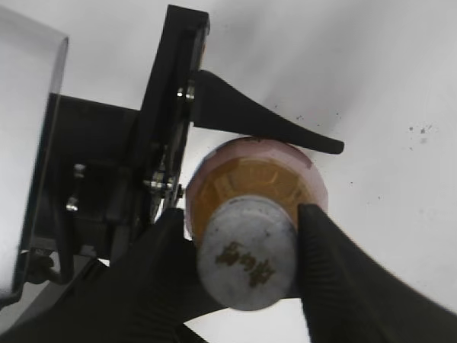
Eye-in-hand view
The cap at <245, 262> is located 1.8 cm from the end effector's fingertips.
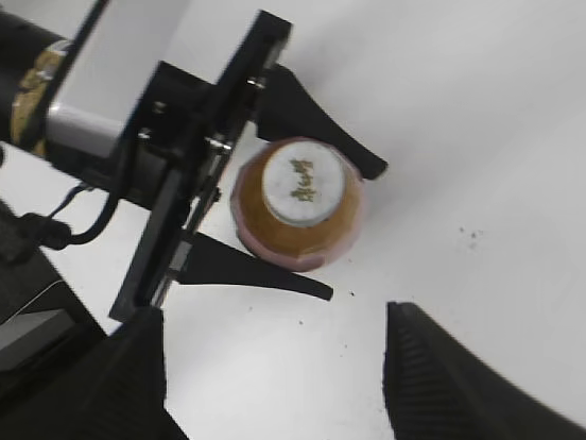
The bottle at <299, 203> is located 6.7 cm from the end effector's fingertips.
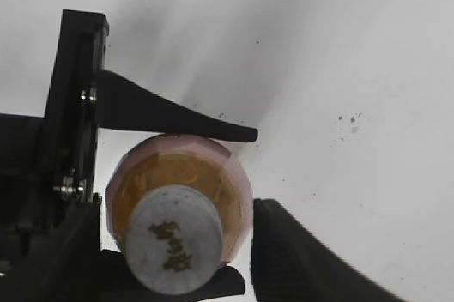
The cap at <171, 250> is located 0.5 cm from the end effector's fingertips.
